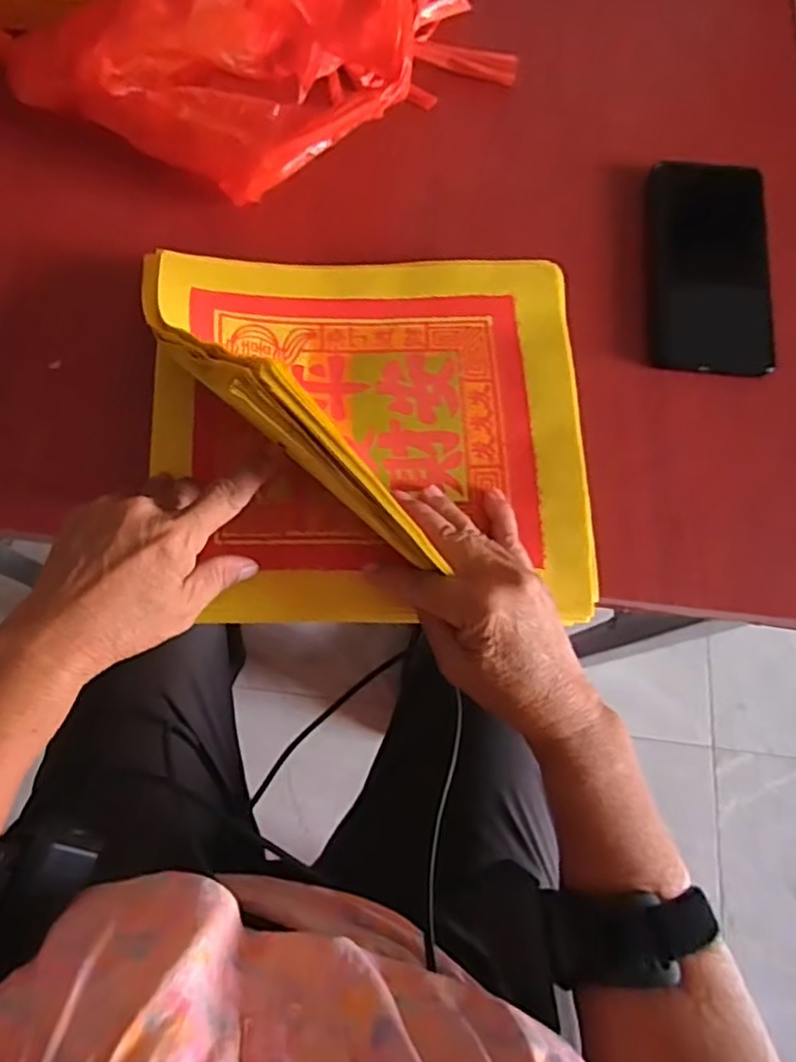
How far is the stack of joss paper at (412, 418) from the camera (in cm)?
35.1
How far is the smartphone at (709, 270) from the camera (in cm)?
44.7
